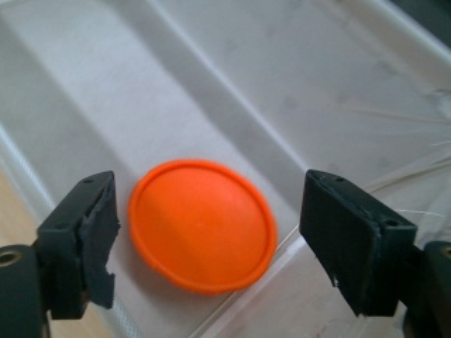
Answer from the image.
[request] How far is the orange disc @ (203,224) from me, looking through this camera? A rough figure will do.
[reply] 30 cm
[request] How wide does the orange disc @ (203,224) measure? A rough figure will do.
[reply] 14 cm
